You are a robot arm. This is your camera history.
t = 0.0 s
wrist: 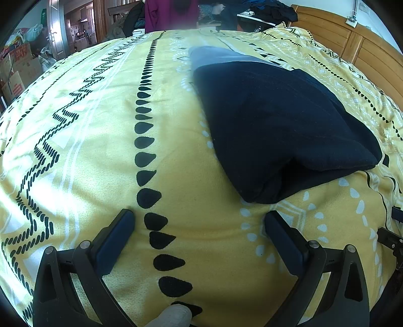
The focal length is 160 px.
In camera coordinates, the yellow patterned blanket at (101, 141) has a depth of 13 cm.
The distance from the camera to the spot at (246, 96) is 13 cm.
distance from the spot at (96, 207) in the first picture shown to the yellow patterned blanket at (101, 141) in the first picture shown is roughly 7 cm
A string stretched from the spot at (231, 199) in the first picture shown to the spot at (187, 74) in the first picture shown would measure 22 cm.
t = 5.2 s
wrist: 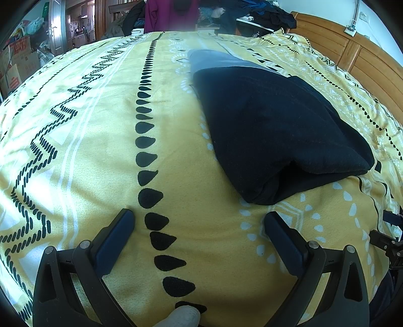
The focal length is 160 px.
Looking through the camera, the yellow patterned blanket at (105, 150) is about 12 cm away.
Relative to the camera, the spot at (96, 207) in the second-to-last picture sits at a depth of 9 cm.
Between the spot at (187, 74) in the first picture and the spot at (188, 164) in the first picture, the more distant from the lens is the spot at (187, 74) in the first picture.
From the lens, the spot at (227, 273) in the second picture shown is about 8 cm away.
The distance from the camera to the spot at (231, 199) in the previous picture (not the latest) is 11 cm.
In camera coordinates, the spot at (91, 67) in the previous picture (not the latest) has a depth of 27 cm.
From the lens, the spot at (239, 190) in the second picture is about 10 cm away.
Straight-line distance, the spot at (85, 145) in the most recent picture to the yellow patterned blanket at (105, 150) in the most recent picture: 3 cm.
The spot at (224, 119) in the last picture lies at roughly 14 cm from the camera.
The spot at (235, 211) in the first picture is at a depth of 10 cm.
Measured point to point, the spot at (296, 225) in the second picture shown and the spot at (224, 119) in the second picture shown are 11 cm apart.
